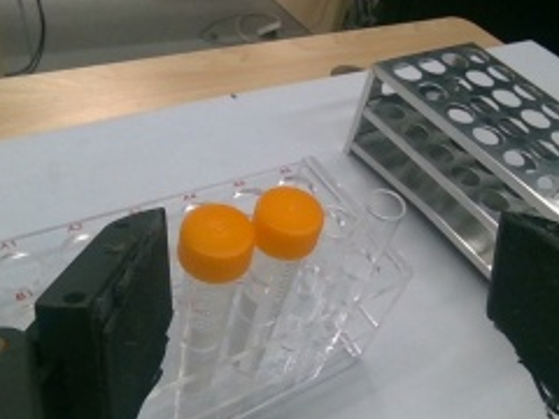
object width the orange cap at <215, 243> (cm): 2
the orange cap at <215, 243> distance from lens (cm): 14
